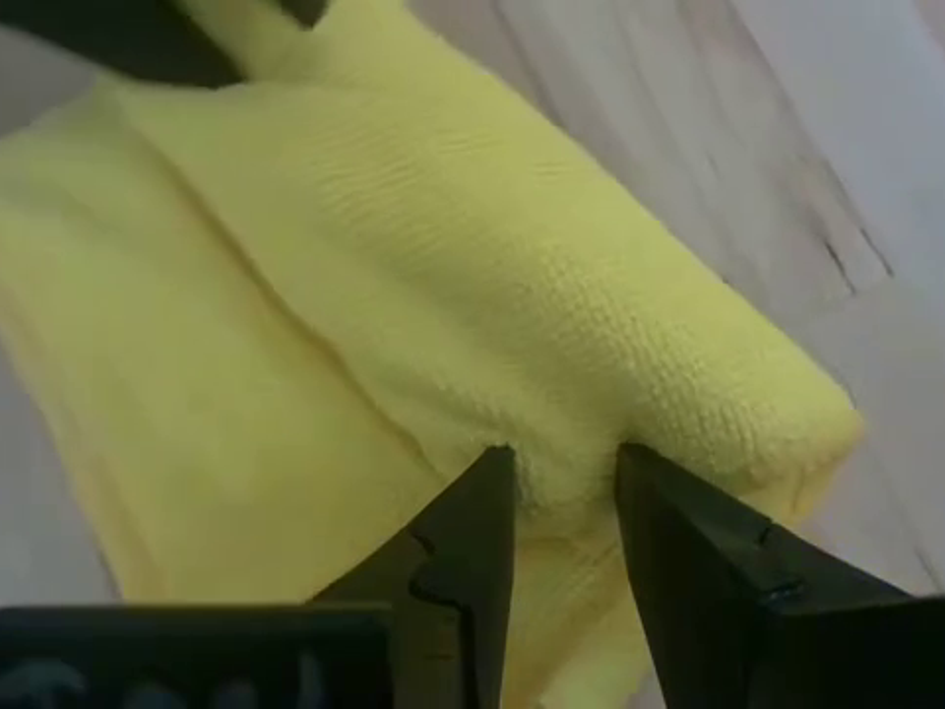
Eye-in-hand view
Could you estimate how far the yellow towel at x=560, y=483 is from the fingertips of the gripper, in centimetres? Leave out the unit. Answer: 0.3
